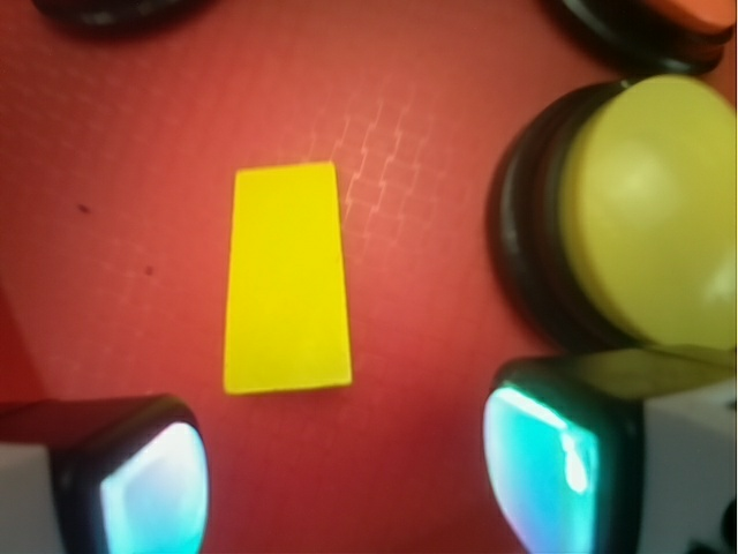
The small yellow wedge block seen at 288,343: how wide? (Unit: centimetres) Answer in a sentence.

The true width of the small yellow wedge block seen at 288,343 is 3.0 centimetres.

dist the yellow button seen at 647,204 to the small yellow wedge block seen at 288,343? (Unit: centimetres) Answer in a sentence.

distance from the yellow button seen at 647,204 to the small yellow wedge block seen at 288,343 is roughly 9.0 centimetres

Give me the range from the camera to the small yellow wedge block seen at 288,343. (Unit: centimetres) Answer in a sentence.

From the viewpoint of this photo, the small yellow wedge block seen at 288,343 is 9.2 centimetres away.

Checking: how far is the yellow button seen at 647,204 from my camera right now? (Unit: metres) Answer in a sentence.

From the viewpoint of this photo, the yellow button seen at 647,204 is 0.083 metres away.

